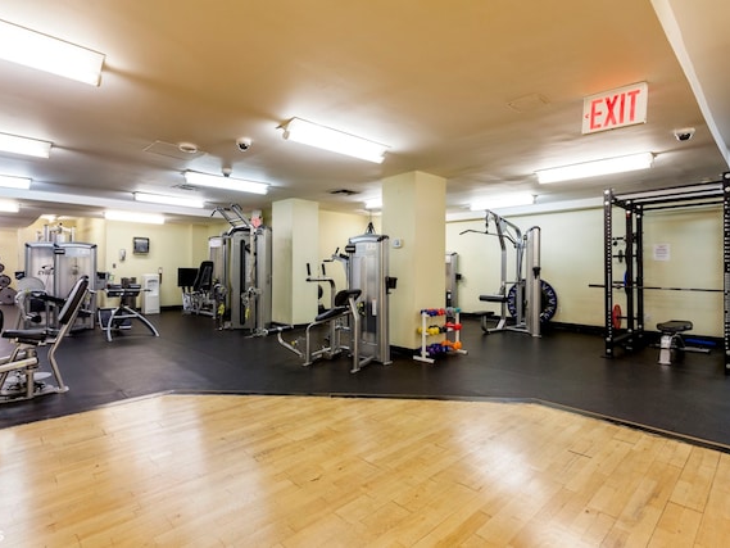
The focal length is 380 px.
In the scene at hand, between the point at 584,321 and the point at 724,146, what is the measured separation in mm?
3862

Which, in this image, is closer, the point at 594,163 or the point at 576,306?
the point at 594,163

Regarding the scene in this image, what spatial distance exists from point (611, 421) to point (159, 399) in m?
3.88

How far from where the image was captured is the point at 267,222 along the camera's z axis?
353 inches

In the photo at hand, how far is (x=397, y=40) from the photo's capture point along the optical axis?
88.7 inches

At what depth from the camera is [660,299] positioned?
6.72 meters

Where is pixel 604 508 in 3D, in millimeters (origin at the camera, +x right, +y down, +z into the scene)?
(1222, 1197, 1968)

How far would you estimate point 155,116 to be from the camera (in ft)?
11.0

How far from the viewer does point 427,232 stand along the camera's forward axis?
5400 millimetres

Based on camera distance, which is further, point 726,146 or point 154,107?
point 726,146

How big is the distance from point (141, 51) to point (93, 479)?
8.46ft

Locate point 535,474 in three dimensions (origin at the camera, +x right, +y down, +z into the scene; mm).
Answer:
(1014, 1192, 2289)

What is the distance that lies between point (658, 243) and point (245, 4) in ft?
24.6

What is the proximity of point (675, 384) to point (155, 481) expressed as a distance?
4.83 m

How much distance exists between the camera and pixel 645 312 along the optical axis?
22.5 feet

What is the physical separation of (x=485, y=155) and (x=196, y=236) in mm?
9037

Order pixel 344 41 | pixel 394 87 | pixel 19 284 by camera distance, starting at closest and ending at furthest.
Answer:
pixel 344 41
pixel 394 87
pixel 19 284

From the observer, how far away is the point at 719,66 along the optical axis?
2.88m

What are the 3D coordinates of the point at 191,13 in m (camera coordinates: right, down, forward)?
(-0.92, -1.38, 1.99)

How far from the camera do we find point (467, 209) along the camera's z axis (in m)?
8.66

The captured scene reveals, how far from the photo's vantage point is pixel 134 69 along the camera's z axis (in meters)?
2.56

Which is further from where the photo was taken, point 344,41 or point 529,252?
point 529,252

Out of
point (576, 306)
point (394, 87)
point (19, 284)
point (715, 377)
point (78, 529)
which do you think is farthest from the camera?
point (576, 306)
